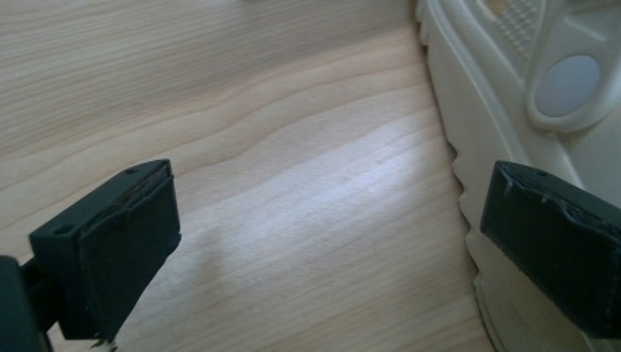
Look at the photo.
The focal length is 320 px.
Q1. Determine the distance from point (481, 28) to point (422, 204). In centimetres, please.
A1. Approximately 7.3 cm.

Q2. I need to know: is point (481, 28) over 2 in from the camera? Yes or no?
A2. Yes.

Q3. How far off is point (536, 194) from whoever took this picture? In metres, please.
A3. Approximately 0.070 m.

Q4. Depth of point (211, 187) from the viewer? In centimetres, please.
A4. Approximately 12.6 cm.

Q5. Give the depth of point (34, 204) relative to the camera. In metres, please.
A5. Approximately 0.119 m.

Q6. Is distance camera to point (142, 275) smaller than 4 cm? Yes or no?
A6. No.

